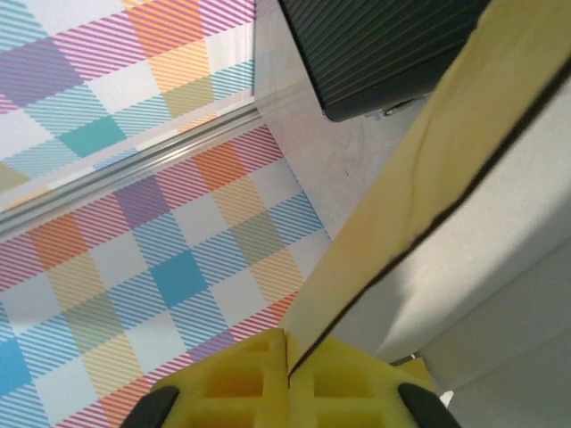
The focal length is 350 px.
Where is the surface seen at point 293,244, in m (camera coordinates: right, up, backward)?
(0.026, -0.060, -0.718)

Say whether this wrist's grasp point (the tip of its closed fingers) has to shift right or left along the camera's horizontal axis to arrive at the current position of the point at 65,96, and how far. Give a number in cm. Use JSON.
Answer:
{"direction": "left", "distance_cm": 29.6}

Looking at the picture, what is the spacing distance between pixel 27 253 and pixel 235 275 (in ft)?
1.32

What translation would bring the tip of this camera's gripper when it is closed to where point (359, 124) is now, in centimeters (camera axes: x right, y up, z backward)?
(8.2, 13.2, -28.0)

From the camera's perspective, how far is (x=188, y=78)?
22.20 inches

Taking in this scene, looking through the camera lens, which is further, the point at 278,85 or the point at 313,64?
the point at 278,85

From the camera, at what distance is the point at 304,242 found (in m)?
0.72

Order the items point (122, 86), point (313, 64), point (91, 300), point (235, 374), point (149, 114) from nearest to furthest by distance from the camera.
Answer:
point (235, 374) → point (313, 64) → point (122, 86) → point (149, 114) → point (91, 300)

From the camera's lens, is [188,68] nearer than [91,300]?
Yes

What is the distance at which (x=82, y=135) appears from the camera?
22.28 inches

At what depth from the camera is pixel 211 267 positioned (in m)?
0.69

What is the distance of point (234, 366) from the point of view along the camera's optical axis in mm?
71

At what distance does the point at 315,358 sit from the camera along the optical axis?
7.3 cm

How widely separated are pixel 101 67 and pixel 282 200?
402 millimetres

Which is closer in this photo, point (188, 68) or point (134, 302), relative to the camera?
point (188, 68)

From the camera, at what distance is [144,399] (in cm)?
6.0

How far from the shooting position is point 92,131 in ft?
1.87

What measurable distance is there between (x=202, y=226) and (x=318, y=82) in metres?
0.49

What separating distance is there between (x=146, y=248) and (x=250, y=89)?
14.72 inches

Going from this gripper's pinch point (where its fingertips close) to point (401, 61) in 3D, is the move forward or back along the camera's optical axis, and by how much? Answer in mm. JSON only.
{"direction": "forward", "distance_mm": 83}

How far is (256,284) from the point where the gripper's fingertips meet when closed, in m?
0.61

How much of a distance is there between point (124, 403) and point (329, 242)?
49.0 centimetres

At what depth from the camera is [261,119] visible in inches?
29.55

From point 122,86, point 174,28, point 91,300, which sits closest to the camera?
point 174,28

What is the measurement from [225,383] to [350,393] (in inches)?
1.01

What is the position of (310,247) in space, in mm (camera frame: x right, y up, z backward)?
(59, -66, -720)

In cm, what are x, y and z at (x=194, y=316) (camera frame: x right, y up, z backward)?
(-16.6, -19.6, -67.3)
